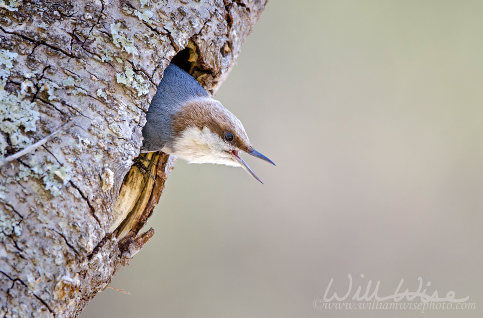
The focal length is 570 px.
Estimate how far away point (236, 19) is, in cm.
19.1
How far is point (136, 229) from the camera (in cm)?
18.4
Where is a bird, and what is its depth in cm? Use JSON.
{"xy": [194, 124], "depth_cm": 18.5}
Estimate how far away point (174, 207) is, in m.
0.28
